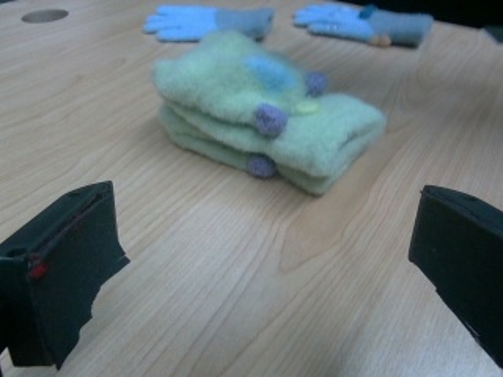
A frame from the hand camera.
If a scanner read this picture from top to bottom, which of the blue glove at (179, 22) or the green mitten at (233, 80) would get scanned first? Return JSON.

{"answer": "the blue glove"}

If this were one lens of a stereo pair, which would show the smaller disparity between left and right images: the green mitten or the blue glove? Return JSON.

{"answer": "the blue glove"}

